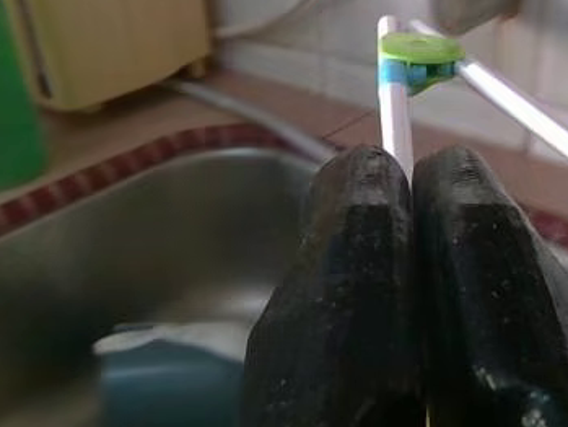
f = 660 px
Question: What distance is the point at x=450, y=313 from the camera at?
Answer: approx. 63 mm

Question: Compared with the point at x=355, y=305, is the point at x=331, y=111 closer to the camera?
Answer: no

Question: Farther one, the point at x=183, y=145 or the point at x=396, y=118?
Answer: the point at x=183, y=145

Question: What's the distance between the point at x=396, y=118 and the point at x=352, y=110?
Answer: approx. 379 mm

